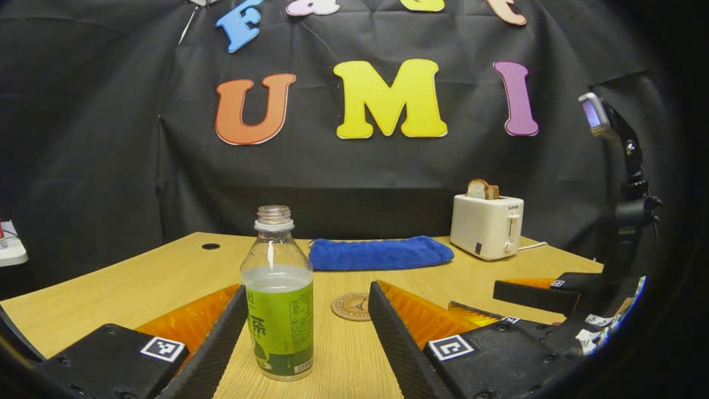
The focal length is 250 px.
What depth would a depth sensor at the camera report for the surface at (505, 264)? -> 18.1 inches
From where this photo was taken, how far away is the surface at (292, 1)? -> 26.9 inches
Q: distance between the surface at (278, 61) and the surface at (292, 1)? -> 14.7 inches
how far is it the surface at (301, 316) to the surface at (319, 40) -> 34.9 inches
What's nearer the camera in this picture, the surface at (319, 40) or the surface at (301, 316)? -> the surface at (301, 316)
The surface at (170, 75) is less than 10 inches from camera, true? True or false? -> false
